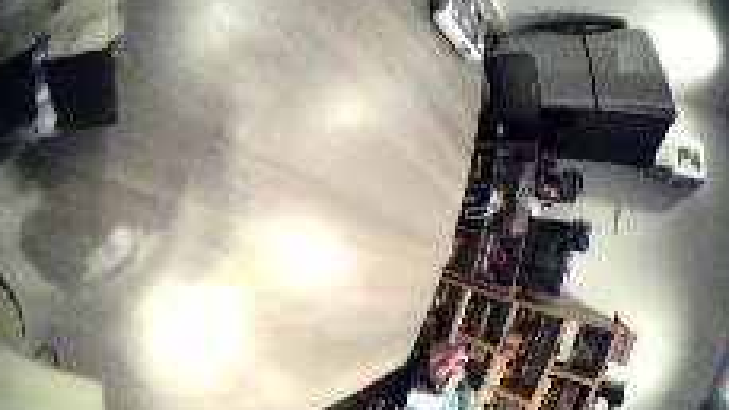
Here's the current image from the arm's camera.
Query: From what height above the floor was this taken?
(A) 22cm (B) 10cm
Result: (A)
